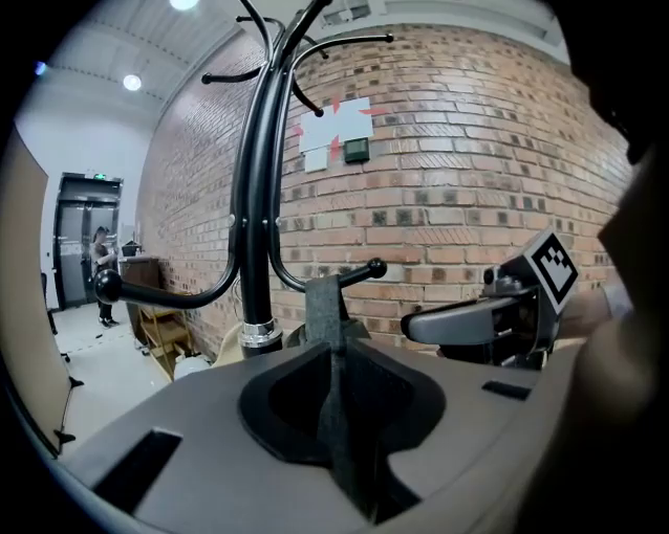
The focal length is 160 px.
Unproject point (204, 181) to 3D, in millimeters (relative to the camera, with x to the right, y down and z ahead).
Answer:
(-826, -542, 769)

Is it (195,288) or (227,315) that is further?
(195,288)

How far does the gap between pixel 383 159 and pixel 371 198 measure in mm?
142

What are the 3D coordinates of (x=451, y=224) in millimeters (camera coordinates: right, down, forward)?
(352, -128, 404)

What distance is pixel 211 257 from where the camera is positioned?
0.78 metres

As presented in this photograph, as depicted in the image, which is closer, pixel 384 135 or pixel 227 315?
pixel 384 135

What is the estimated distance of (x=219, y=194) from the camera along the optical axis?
2.360ft

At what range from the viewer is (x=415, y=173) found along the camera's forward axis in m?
0.42

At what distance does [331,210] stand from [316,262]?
18.9cm

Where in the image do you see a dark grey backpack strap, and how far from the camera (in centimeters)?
[324,308], 13.7 centimeters

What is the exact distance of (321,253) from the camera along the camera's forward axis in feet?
1.81

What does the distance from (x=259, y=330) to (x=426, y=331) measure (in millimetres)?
165

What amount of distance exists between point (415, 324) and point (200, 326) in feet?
4.48

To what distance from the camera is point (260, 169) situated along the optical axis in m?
0.14

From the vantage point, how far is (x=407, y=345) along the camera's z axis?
1.572ft

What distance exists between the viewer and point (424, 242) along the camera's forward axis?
43.8 cm

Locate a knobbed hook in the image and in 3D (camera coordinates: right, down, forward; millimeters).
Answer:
(360, 274), at (25, 8, 153)

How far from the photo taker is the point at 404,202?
44.4 cm

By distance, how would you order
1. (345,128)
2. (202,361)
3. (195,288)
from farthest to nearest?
(195,288), (202,361), (345,128)
